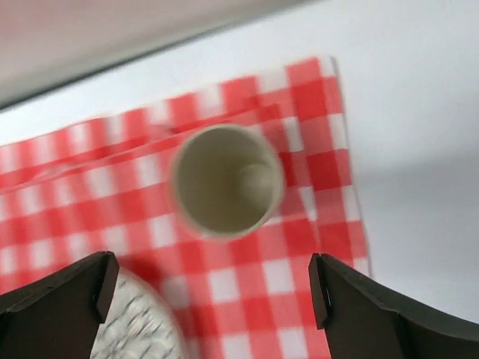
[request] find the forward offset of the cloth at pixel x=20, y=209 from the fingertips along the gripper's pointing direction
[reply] The cloth at pixel x=20, y=209 is 19.7 cm ahead.
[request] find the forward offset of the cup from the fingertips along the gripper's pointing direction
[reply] The cup is 15.0 cm ahead.
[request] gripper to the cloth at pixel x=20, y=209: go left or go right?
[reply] Left, judging by the image.
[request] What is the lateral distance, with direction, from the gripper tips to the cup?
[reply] My estimate is 0.8 cm to the right.
